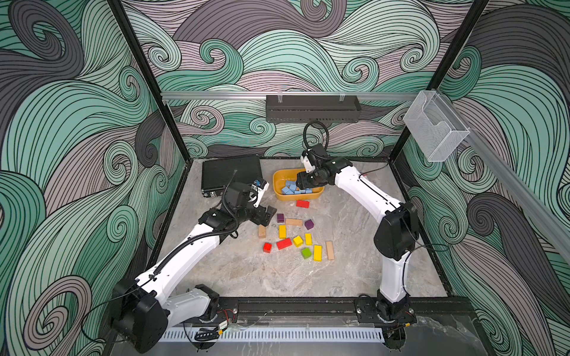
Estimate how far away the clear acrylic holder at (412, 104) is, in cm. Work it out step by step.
Actual size ≈ 14.4 cm
Opposite edges: (403, 119), (422, 90)
Size in the image = √((422 − 403)² + (119 − 90)²) = 35 px
Focal length ≈ 220 px
Distance = focal length × actual size ÷ size in the image = 220 × 14.4 ÷ 35 = 90.5 cm
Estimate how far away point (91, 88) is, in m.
0.64
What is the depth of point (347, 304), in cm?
77.6
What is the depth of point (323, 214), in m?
1.01
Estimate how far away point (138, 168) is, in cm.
86.1
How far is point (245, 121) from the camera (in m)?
1.10
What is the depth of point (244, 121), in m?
1.10
